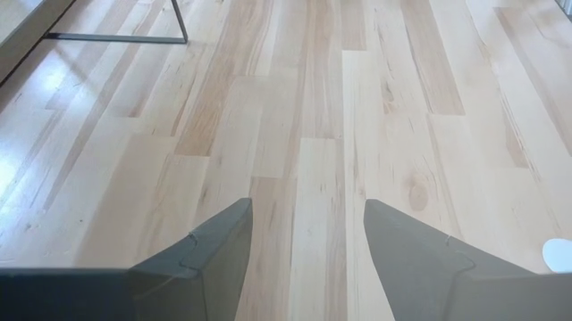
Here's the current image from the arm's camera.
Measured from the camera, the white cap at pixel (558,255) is 0.228 m away.
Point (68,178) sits 0.274 m from the camera.
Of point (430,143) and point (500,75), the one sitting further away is point (500,75).
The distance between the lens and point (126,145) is 0.294 m.
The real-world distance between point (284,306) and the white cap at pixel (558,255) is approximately 0.220 m.
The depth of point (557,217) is 0.247 m.
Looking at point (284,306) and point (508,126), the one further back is point (508,126).
